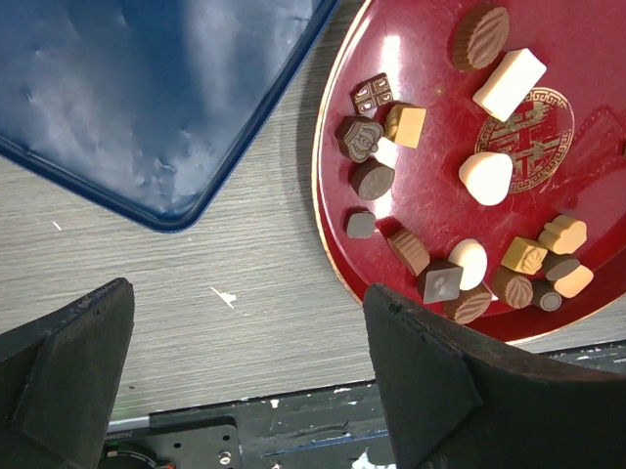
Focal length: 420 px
object width the chocolate at (359, 134): 26mm
real distance the blue lid at (117, 92) to the illegible gold emblem at (535, 136): 266mm
nearer to lens (the illegible gold emblem at (535, 136) / the blue lid): the blue lid
line length the chocolate at (359, 134) to the red plate at (595, 106): 168mm
